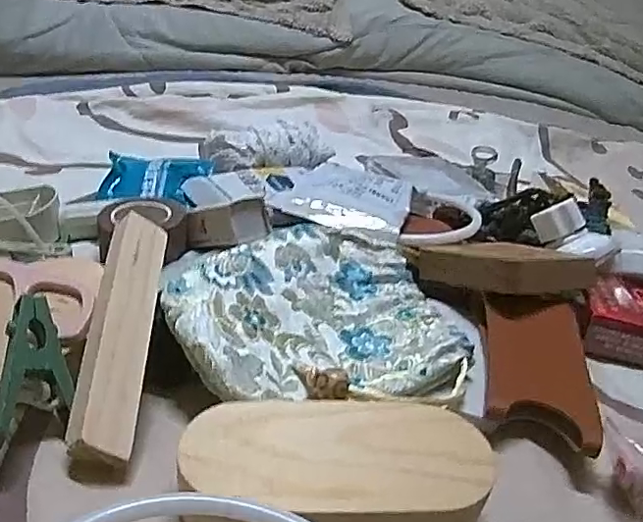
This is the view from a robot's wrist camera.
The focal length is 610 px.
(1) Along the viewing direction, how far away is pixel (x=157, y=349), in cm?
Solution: 20
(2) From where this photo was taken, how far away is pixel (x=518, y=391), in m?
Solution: 0.20
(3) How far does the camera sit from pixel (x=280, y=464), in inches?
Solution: 6
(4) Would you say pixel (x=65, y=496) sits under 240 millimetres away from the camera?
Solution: yes
